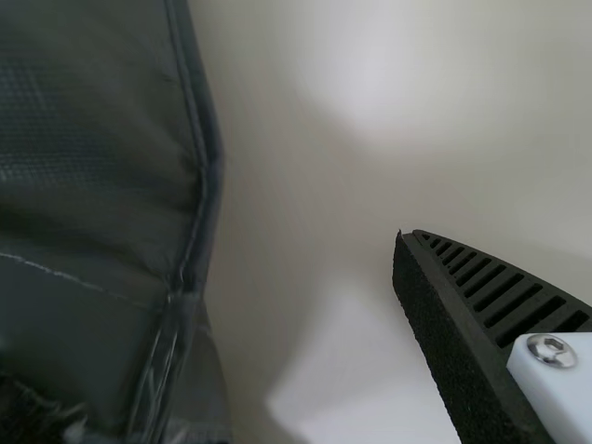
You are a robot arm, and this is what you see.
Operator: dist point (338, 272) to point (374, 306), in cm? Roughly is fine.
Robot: roughly 2 cm
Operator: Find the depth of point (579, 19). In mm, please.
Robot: roughly 120 mm
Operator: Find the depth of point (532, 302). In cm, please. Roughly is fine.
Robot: roughly 8 cm
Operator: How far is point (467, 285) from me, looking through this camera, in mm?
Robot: roughly 86 mm
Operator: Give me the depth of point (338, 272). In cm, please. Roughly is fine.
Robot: roughly 14 cm
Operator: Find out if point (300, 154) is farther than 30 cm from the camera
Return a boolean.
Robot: false
